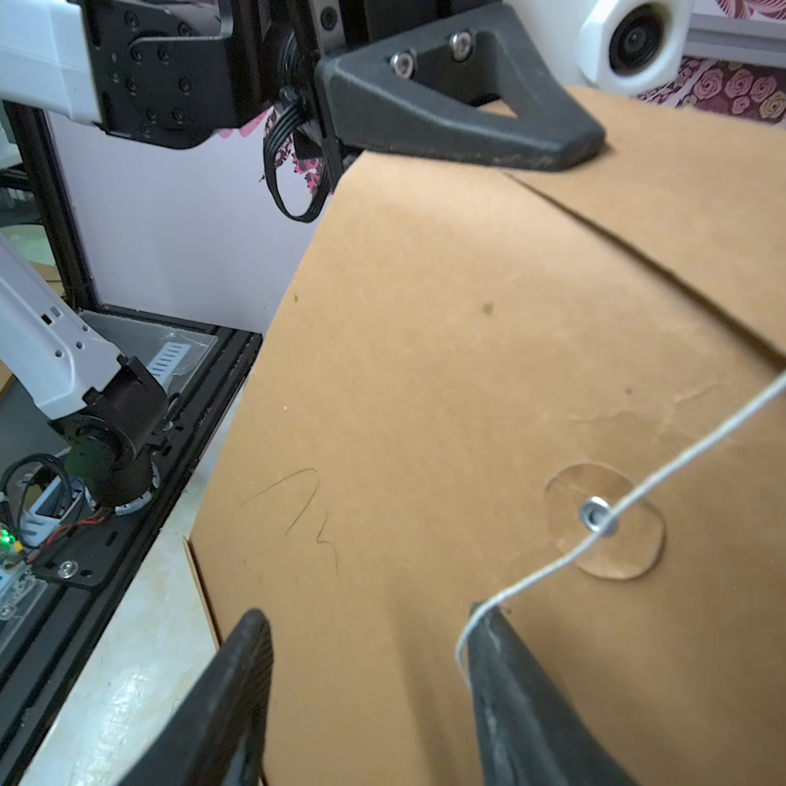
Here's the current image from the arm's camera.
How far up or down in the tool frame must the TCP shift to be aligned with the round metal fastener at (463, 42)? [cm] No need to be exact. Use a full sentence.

In the gripper's frame, the vertical correction needed to align with the round metal fastener at (463, 42) is 11 cm up.

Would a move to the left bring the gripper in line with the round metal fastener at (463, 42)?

no

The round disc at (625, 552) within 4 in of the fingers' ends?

yes

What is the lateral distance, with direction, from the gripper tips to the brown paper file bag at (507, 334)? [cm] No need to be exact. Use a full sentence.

With respect to the gripper tips, the lateral displacement of the brown paper file bag at (507, 334) is 3 cm right.

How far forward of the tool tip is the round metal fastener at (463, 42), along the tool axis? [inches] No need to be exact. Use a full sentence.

Measured along the approach axis, the fingertips are short of the round metal fastener at (463, 42) by 4 in.

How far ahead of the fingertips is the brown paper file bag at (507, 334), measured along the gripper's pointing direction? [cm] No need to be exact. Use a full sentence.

The axial distance from the jaws to the brown paper file bag at (507, 334) is 3 cm.

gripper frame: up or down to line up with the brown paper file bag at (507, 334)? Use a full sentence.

For pointing at the brown paper file bag at (507, 334), the required vertical shift in gripper coordinates is up.

